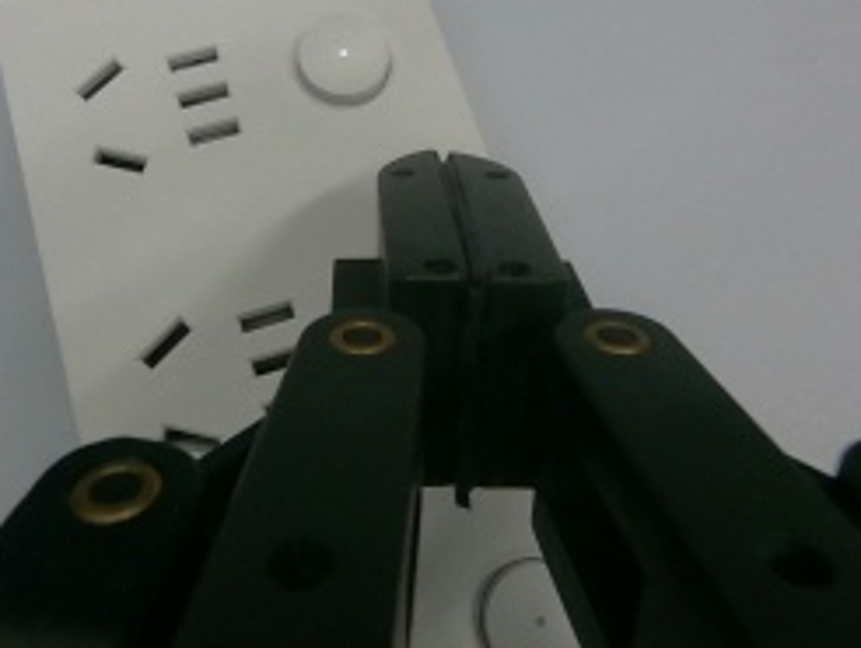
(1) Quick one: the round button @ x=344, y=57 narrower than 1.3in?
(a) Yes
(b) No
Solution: (a) Yes
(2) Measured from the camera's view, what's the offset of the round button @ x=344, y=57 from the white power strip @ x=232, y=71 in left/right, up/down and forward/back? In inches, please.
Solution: 0.7in right; 0.1in up; 0.0in forward
